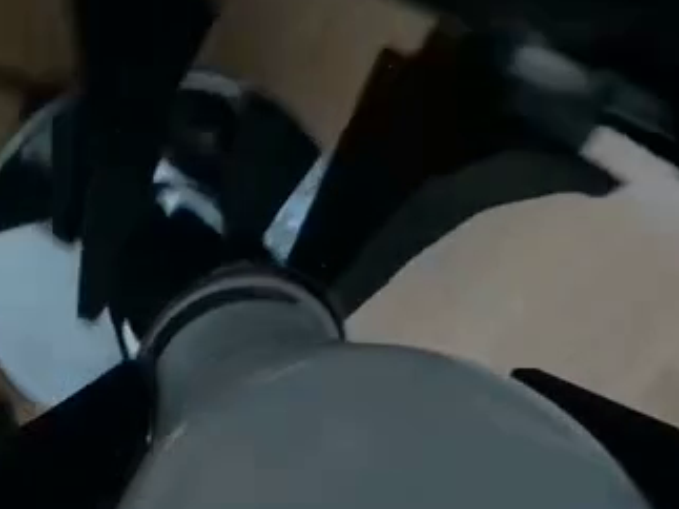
How far does the camera sit from the surface at (549, 251) (centimetres)? Just the number. 24.9
How far does the camera sit from the surface at (196, 434) (centimetres)? Just the number. 6.0
How far does the camera sit from the surface at (513, 259) (centimetres)? Just the number. 24.2
How far does the camera sit from the surface at (526, 158) (centimetres)? Just the number. 12.5
How far does the camera sit from the surface at (535, 255) (centimetres)? Just the number. 24.6
How far does the camera sit from the surface at (648, 493) (centimetres)? Just the number. 7.8
Estimate the distance from the camera to the surface at (608, 356). In centimetres, please. Just the number. 28.3
